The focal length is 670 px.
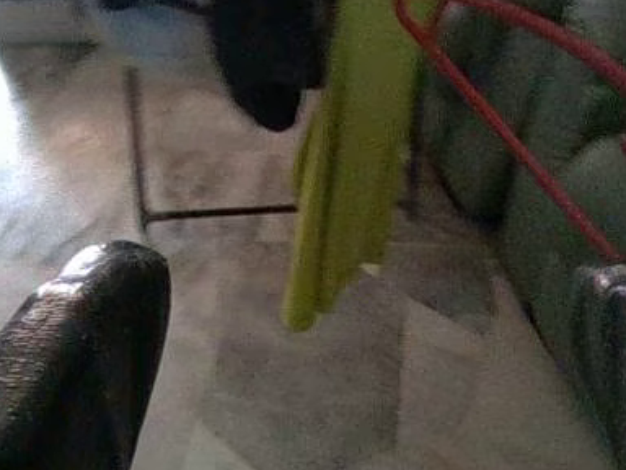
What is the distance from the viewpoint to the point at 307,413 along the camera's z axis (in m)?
1.00

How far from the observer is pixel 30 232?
1.23 meters

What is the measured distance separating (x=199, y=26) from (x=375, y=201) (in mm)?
340

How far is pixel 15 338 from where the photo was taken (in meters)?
0.07

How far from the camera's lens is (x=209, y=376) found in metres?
1.03

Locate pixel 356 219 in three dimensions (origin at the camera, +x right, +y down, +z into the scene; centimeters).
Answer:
(5.5, -2.0, 83.7)

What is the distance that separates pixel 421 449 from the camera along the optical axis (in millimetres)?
977

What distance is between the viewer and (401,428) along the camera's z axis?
1.00 metres

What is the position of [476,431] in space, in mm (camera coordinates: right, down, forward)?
(251, 301, 1008)

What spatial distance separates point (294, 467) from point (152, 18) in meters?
0.63

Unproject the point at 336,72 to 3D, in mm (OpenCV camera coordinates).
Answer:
(24, -163, 666)

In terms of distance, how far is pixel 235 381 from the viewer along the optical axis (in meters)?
1.03

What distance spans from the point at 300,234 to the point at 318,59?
214 millimetres

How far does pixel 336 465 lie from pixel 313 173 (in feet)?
1.48

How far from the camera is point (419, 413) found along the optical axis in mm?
1022

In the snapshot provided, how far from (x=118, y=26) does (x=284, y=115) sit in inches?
7.43

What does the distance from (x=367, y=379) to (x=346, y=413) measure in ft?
0.24

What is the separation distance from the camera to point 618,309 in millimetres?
85
